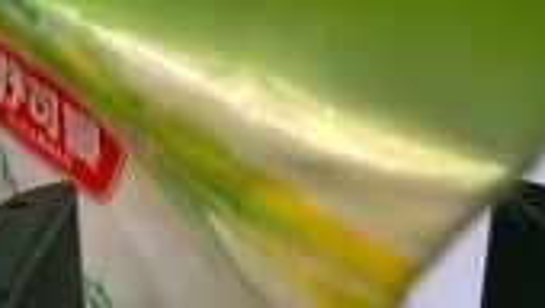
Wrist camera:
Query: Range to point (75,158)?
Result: 13 cm.
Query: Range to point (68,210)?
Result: Maybe 9 cm.
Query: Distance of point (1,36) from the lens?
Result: It's 13 cm away.
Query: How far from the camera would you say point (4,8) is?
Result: About 12 cm.
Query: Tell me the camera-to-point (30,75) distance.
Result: Approximately 13 cm.
